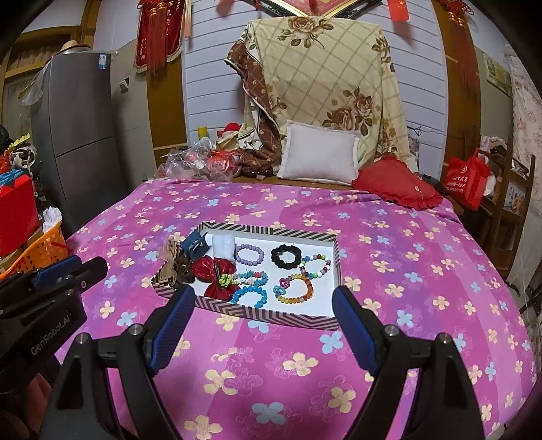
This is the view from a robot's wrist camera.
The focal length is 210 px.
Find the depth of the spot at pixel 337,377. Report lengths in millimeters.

About 215 mm.

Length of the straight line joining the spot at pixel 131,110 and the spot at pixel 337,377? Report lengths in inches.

About 79.6 in.

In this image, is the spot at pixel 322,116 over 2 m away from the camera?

No.

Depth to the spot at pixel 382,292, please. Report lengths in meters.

About 0.334 m.

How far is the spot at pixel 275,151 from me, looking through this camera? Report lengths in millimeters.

About 1033 mm.

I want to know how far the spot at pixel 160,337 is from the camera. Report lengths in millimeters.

About 66 mm.

